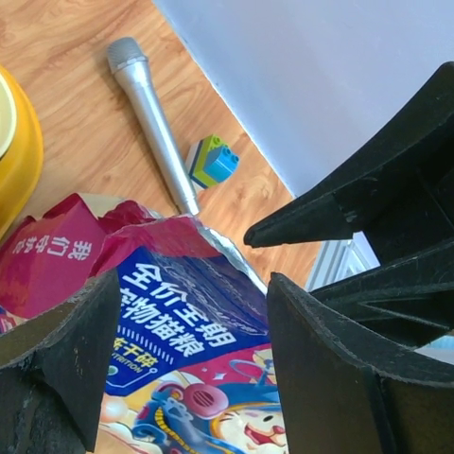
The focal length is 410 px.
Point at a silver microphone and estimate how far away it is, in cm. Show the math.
Position in the image: (126, 56)
Opposite edges: (117, 40), (199, 210)
Apparent size = √((199 - 117)² + (210 - 40)²) = 189 px
True size ≈ 23.0 cm
Distance = focal length · true size / apparent size = 410 · 23.0 / 189 = 49.9 cm
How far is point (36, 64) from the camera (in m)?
0.452
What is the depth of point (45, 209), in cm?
43.1
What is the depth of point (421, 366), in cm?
6.9
